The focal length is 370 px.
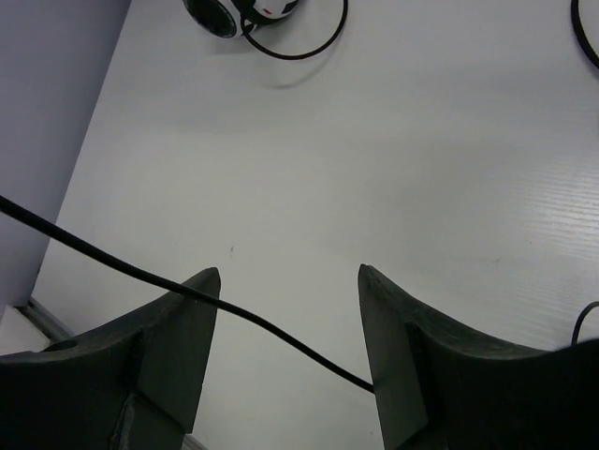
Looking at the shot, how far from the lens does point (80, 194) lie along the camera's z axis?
2.003ft

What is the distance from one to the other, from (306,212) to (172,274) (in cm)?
19.3

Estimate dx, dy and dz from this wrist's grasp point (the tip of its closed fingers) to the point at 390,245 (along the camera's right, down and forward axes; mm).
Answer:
(77, -5, 148)

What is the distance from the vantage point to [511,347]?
0.069 metres

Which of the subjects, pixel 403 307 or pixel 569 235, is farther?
pixel 569 235

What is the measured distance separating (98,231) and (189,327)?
0.519 meters

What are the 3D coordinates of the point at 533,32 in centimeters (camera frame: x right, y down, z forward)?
(17.3, -14.5, 27.1)

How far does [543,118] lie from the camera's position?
0.255 m

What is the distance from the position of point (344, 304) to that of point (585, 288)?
6.43 inches

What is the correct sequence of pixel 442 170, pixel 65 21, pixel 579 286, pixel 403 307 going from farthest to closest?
pixel 65 21
pixel 442 170
pixel 579 286
pixel 403 307

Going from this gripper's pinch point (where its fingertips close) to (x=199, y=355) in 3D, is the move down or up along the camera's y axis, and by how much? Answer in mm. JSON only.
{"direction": "down", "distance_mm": 22}

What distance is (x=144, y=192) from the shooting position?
0.505 meters

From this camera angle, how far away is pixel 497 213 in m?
0.259

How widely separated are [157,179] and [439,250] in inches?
14.85

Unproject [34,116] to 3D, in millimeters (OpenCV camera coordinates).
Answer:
(-468, -194, 641)

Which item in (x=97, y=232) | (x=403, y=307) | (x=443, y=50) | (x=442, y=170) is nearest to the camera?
(x=403, y=307)

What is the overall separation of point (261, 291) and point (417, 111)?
0.215 metres

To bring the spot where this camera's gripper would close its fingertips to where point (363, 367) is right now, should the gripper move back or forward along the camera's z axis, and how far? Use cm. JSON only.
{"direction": "forward", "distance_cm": 13.8}

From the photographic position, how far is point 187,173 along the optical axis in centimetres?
46.1

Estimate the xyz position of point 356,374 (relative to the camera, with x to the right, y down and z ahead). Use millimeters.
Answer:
(43, 115, 289)

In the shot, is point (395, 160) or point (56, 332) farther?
point (56, 332)

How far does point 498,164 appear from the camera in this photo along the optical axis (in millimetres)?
265

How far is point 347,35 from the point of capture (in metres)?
0.368

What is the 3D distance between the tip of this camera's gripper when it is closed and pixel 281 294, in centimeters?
20.1

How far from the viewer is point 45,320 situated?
23.09 inches

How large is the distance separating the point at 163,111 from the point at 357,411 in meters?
0.457
